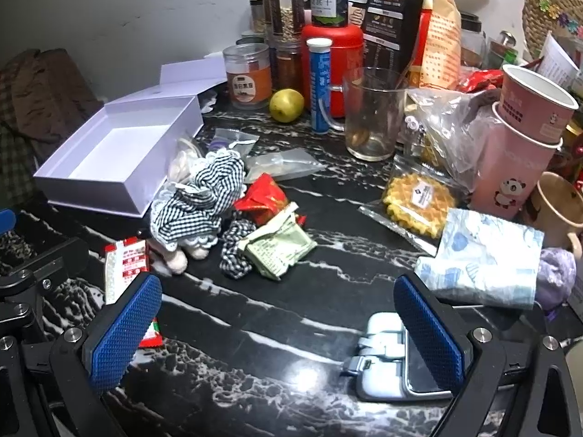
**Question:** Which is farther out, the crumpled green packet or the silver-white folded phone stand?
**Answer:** The crumpled green packet.

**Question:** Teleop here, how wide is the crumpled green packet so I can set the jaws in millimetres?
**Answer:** Roughly 55 millimeters.

